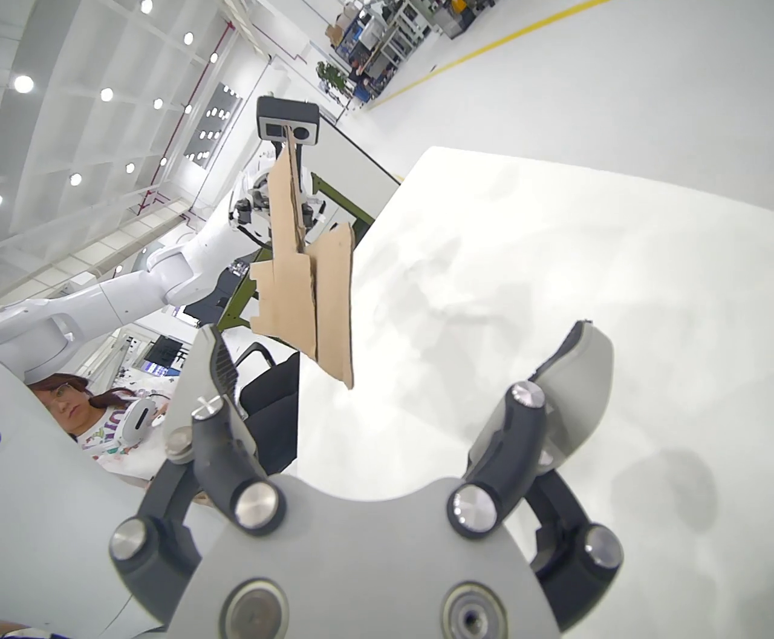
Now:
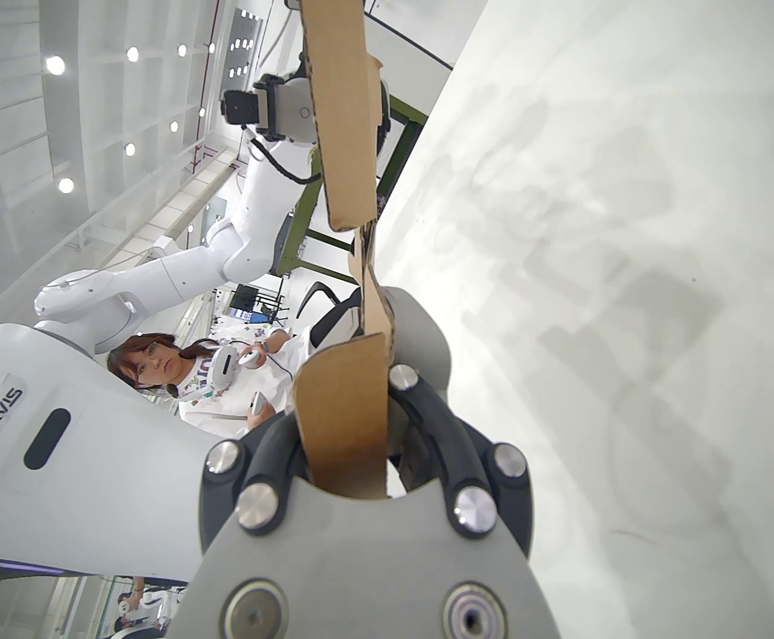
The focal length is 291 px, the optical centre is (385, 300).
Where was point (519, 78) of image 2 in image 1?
[436, 219]
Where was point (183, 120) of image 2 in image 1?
[141, 164]
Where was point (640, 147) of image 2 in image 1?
[493, 281]
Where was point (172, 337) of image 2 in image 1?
[85, 381]
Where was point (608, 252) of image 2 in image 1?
[473, 343]
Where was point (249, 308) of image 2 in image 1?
[167, 364]
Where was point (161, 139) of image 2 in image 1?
[112, 176]
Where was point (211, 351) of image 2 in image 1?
[126, 402]
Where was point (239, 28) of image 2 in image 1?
[219, 100]
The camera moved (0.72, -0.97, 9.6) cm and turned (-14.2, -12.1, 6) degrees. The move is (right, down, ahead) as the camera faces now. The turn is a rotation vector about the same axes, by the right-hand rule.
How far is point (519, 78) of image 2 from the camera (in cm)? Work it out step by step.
Match in image 1: (436, 219)
Lens distortion: too large to triangulate
Depth ≈ 32.5 cm
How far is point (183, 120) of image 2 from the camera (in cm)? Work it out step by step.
Match in image 1: (141, 164)
Lens distortion: too large to triangulate
Depth ≈ 496.9 cm
